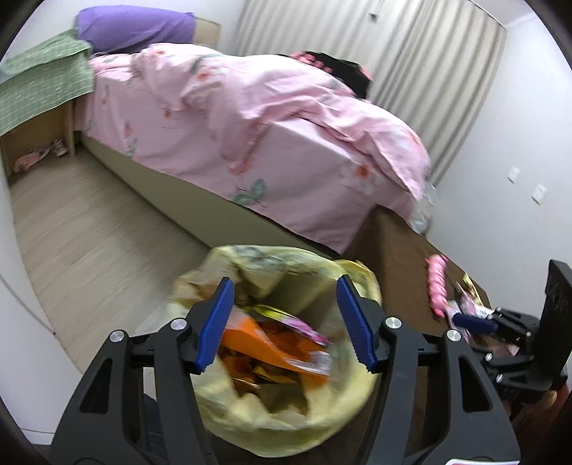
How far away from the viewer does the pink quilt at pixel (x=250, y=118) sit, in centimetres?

44.8 centimetres

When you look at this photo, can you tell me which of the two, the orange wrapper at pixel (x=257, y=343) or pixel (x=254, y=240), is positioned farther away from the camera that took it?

pixel (x=254, y=240)

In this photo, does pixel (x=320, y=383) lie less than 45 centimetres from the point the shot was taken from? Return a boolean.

true

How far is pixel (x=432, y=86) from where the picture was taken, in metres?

1.405 metres

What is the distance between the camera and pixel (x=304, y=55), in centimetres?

59.8 centimetres

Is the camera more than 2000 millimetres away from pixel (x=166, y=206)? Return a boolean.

false

